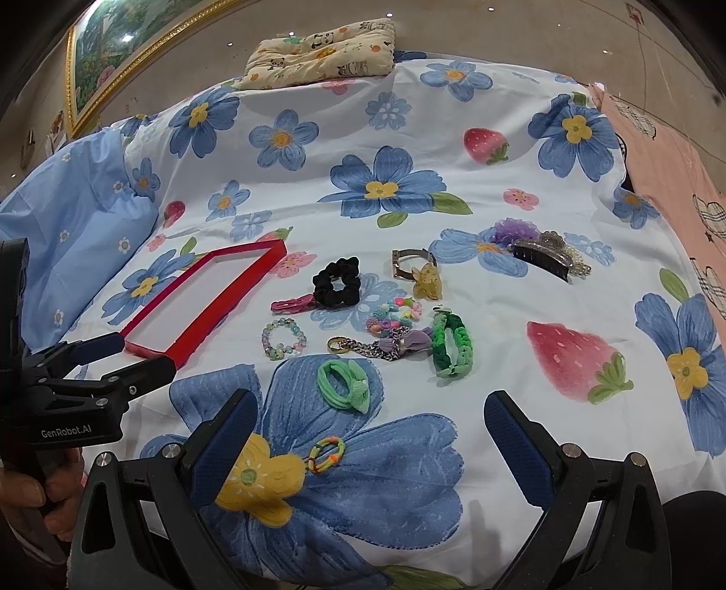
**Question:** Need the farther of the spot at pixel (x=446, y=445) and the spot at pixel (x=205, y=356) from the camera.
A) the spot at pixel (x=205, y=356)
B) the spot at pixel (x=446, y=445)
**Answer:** A

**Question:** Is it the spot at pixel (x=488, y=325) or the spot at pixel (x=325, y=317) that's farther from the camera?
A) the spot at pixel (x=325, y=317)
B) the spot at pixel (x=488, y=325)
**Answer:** A

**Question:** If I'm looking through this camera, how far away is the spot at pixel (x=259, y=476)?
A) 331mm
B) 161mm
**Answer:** B

